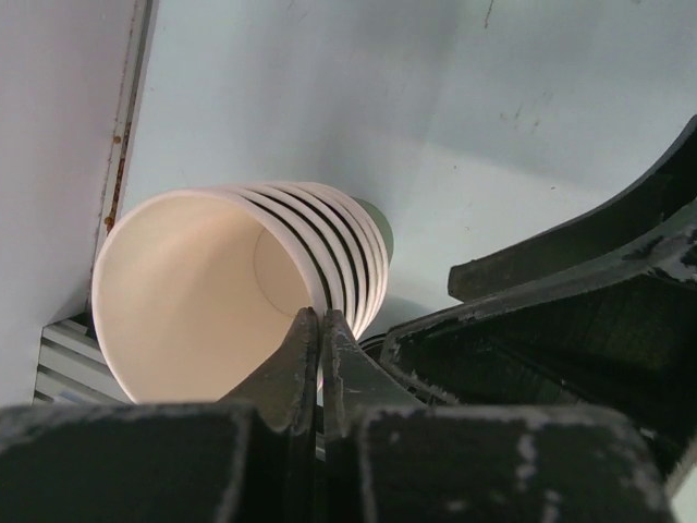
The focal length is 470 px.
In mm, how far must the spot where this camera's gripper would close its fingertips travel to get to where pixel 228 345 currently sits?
72

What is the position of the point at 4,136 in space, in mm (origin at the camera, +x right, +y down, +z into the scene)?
(-258, -94, 337)

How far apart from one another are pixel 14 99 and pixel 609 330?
15.87 inches

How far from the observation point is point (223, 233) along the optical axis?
0.200m

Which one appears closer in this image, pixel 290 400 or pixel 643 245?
pixel 290 400

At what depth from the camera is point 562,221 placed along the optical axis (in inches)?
12.62

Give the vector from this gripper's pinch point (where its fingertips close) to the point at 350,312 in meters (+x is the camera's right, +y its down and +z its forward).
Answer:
(0.009, -0.001, 0.013)

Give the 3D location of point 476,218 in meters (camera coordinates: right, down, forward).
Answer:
(0.089, -0.030, 0.333)

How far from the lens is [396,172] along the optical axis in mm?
340

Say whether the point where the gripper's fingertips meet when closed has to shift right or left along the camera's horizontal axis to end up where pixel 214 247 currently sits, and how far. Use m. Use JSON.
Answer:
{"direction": "left", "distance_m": 0.050}

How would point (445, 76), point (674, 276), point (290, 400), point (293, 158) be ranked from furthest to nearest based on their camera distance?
point (293, 158)
point (445, 76)
point (674, 276)
point (290, 400)

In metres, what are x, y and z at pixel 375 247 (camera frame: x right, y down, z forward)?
(0.011, -0.006, 0.195)

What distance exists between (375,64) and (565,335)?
0.856 ft

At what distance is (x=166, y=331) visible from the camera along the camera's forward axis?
185mm

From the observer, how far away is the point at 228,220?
7.73 inches

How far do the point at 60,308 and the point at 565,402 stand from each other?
47.2 centimetres

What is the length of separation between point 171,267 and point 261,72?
219 millimetres

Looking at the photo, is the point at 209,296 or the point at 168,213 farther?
the point at 209,296

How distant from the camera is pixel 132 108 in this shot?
0.432m

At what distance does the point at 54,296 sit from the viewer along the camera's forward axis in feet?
1.435

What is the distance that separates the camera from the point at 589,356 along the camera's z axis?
0.413 ft

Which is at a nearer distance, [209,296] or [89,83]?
[209,296]

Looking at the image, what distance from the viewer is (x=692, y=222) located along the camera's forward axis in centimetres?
10.4

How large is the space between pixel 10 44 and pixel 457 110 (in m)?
0.318

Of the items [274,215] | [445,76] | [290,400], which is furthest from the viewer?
[445,76]

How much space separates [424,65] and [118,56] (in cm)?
28.0

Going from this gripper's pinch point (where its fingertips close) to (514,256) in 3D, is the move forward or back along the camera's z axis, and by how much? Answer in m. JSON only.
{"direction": "forward", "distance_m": 0.065}
